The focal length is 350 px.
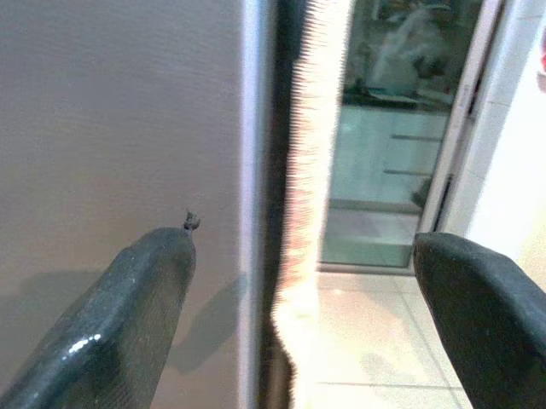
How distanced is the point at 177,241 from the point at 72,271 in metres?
0.10

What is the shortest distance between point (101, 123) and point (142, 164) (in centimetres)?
2.0

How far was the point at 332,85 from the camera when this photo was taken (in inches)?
5.29

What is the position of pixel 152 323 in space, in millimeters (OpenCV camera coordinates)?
(-24, 23, 69)

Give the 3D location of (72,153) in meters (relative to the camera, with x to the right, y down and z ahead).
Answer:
(-0.077, -0.021, 0.132)

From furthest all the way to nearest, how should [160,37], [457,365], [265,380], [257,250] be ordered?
1. [265,380]
2. [257,250]
3. [160,37]
4. [457,365]

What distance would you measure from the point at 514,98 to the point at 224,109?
1.29 m

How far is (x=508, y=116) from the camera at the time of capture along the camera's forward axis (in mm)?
1124

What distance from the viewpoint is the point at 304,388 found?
8.17 inches

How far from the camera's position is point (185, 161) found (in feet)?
0.45

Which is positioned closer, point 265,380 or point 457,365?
point 457,365

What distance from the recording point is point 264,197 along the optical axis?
0.484 ft

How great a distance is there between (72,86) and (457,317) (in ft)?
0.45

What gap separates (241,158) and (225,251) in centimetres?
4.6

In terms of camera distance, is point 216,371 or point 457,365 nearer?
point 457,365

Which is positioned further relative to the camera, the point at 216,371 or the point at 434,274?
the point at 216,371

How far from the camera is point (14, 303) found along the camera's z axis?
165mm

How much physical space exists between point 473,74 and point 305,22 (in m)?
1.34

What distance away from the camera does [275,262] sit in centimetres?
16.4

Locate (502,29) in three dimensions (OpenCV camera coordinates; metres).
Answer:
(0.753, -0.594, 1.137)

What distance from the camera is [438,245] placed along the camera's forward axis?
0.09 metres

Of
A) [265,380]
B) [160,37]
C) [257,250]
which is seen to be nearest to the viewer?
[160,37]

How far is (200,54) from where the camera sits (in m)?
0.12
